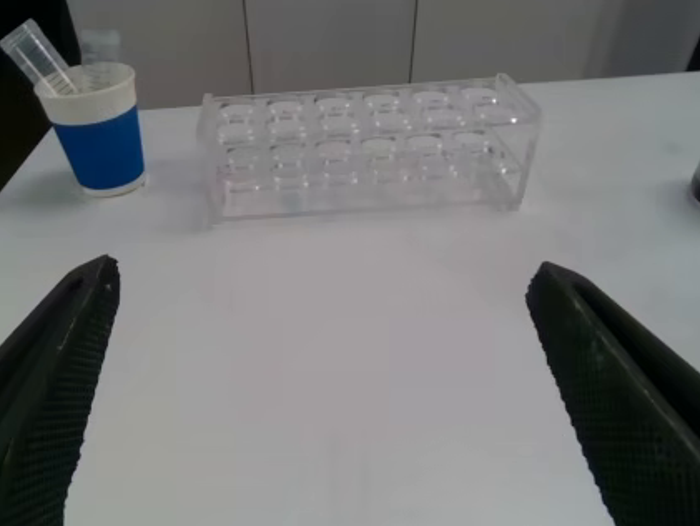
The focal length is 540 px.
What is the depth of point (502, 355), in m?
0.29
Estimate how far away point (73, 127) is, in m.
0.41
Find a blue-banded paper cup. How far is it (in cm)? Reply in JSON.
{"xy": [92, 117], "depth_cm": 40.8}
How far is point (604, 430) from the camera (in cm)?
9.0
